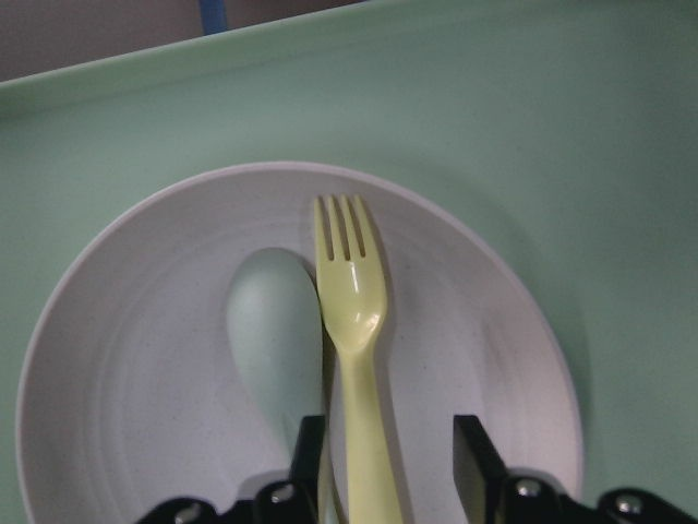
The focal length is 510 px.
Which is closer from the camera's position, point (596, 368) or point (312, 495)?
point (312, 495)

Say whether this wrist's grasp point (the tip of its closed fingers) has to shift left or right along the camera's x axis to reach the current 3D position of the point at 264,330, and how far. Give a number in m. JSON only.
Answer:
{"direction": "left", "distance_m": 0.043}

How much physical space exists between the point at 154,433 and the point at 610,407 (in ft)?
0.575

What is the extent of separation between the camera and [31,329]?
21.5 cm

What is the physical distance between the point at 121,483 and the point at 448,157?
181 millimetres

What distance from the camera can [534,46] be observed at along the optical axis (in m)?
0.186

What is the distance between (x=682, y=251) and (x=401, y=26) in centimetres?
13.2

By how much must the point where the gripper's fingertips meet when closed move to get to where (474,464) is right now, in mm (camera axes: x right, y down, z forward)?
(20, -6, -31)

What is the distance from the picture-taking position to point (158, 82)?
204 millimetres

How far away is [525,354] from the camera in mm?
171

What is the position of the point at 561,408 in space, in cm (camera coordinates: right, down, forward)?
(6.9, 4.7, 16.5)

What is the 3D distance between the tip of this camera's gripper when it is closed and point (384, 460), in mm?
28

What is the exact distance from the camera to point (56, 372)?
0.189 metres

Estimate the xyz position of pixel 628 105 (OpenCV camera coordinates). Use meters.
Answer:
(0.101, -0.057, 0.183)

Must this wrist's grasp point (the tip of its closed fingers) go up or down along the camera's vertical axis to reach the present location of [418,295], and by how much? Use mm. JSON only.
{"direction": "up", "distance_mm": 46}

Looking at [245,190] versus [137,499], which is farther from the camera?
[137,499]

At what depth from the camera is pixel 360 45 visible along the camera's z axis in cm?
19.4

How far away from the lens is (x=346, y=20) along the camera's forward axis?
19.2 cm

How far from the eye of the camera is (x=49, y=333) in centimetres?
18.3

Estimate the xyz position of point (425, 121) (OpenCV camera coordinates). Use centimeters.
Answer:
(2.9, -5.4, 19.2)

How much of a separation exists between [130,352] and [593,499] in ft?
0.607

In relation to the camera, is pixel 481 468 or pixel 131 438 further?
pixel 131 438

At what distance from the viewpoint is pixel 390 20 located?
0.190 meters

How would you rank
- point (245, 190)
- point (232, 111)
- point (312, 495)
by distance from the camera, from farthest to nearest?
point (232, 111)
point (245, 190)
point (312, 495)

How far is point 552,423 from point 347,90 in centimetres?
14.1

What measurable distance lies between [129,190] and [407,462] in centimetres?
15.5

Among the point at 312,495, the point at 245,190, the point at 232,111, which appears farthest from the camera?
the point at 232,111
